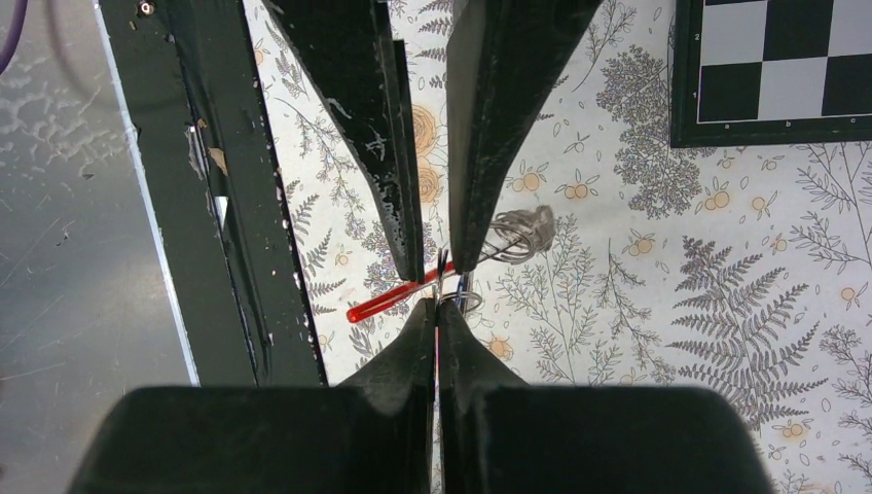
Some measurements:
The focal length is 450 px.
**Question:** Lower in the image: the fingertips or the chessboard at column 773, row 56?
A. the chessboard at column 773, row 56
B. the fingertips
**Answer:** B. the fingertips

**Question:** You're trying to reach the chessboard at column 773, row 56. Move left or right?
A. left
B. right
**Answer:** B. right

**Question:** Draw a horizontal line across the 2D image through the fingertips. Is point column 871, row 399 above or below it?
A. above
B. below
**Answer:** B. below

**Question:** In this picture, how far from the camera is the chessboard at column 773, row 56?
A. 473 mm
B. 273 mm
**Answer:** B. 273 mm

